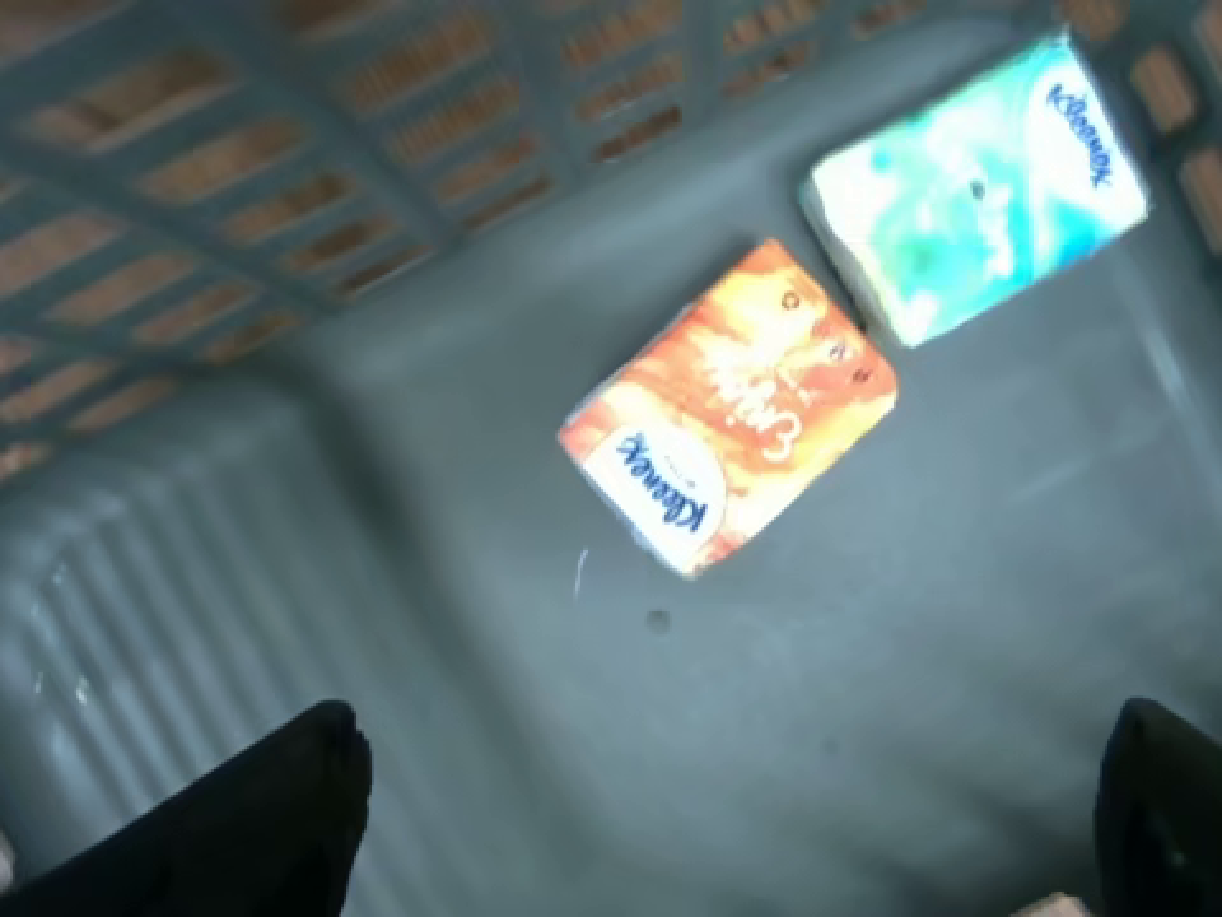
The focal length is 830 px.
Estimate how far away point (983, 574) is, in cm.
23.8
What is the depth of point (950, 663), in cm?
23.9
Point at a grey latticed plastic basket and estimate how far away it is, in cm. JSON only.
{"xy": [182, 177], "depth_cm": 13.3}
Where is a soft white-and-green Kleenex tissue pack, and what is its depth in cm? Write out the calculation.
Location: (978, 194)
Opposite edges: (929, 107), (1026, 286)
Apparent size = √((1026 - 929)² + (286 - 107)²) = 204 px
Real size ≈ 5.0 cm
Distance from the camera = focal length × real size / apparent size = 830 × 5.0 / 204 = 20.3 cm
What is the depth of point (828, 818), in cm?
24.1
